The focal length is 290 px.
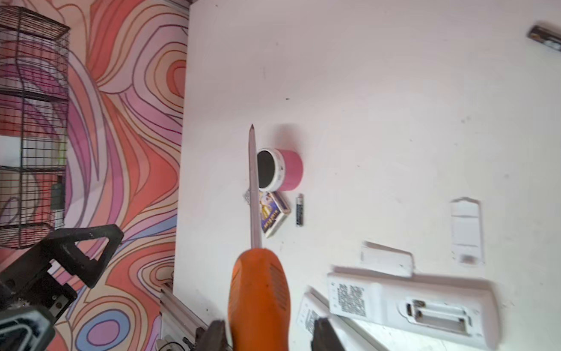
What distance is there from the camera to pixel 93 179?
0.660 metres

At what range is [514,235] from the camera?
0.270 metres

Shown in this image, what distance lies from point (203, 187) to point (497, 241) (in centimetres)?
53.6

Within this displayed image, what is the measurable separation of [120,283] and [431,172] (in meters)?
0.747

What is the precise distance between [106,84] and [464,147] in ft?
2.361

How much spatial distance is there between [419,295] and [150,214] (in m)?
0.667

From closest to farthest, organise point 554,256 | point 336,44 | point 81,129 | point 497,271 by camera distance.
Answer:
point 554,256, point 497,271, point 336,44, point 81,129

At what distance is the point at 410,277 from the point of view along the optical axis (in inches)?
13.09

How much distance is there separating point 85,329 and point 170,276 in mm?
218

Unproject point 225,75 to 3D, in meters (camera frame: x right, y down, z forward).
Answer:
(-0.118, -0.199, 0.603)

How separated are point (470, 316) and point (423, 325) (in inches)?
1.86

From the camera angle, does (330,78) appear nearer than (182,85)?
Yes

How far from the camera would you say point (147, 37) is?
0.714m

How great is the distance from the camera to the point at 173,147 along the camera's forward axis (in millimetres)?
785

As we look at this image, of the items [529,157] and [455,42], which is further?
[455,42]

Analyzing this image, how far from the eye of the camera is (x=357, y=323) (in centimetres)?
37.8

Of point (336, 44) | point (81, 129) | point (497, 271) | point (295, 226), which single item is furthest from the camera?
point (81, 129)

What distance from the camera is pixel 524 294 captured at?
0.265 meters

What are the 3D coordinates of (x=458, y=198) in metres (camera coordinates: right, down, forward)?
(0.182, 0.022, 0.301)

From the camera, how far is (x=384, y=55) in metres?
0.361

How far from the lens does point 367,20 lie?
0.378m

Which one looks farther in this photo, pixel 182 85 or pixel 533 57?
pixel 182 85

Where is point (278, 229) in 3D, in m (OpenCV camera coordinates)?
(-0.005, 0.085, 0.482)
